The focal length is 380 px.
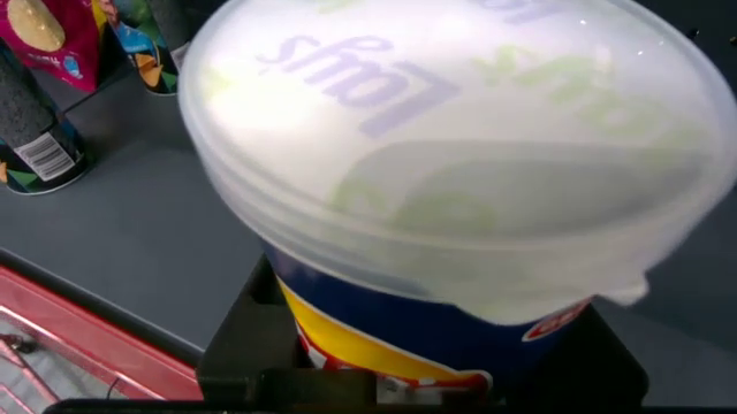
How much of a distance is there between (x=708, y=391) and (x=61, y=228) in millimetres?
425

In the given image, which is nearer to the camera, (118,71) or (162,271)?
(162,271)

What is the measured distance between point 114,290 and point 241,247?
0.08m

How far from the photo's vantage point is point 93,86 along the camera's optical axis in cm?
38.7

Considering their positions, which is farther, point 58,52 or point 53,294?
point 58,52

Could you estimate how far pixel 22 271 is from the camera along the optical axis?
0.26 meters

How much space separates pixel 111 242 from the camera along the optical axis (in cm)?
26.8

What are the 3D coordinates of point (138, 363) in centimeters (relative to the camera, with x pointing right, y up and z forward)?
(-14.0, -9.5, 23.1)

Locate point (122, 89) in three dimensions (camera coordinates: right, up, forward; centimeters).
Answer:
(-25.3, 12.3, 39.0)

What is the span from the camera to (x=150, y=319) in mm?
230

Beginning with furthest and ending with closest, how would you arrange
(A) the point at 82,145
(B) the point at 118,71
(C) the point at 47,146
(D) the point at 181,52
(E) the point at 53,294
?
(B) the point at 118,71, (D) the point at 181,52, (A) the point at 82,145, (C) the point at 47,146, (E) the point at 53,294

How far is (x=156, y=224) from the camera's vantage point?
0.28 m

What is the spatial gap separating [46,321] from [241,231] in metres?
0.14

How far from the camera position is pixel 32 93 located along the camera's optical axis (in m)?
0.27

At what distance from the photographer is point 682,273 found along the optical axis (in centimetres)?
26.4

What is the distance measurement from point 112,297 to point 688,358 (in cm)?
35.2

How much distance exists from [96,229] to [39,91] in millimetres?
107

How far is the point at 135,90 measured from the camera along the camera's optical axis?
0.39 metres

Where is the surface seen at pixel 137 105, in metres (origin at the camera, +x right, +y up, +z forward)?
(-0.228, 0.102, 0.374)

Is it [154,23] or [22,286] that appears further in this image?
[154,23]

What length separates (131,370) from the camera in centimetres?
23.4

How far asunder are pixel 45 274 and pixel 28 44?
0.850 ft

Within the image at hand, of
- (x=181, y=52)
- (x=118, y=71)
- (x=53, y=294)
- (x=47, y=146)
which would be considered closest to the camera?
(x=53, y=294)
